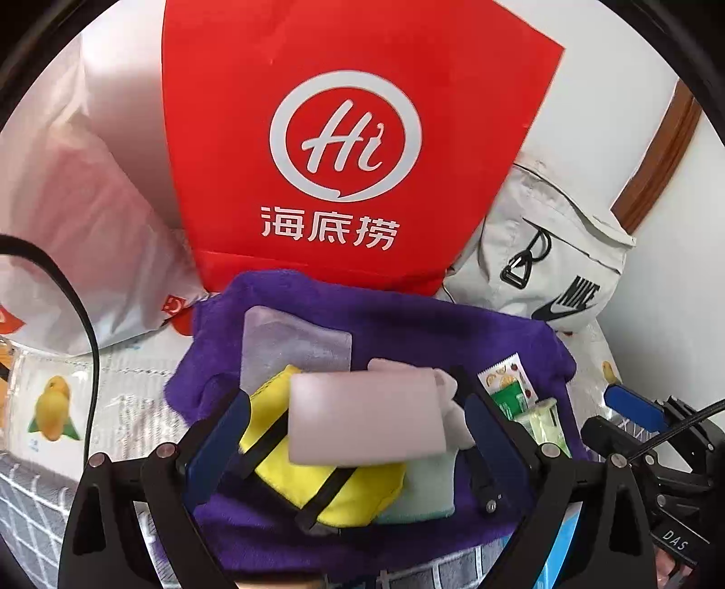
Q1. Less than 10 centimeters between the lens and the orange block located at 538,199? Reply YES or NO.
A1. Not in the image.

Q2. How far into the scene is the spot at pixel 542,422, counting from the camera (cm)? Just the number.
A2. 19.2

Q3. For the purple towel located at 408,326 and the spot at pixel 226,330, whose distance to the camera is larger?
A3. purple towel located at 408,326

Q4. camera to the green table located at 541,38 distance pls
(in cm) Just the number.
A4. No green table in view.

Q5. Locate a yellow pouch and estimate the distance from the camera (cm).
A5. 317,480, 14.5 centimeters

